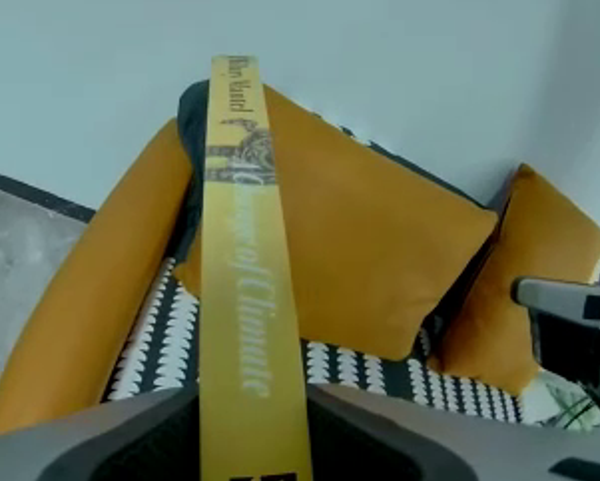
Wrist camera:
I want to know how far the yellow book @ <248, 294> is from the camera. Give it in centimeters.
11.1
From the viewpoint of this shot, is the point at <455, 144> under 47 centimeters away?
no
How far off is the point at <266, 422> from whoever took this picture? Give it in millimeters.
93
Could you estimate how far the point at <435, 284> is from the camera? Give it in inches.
20.3
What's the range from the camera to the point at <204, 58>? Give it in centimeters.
48.0
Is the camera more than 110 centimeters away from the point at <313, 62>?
no
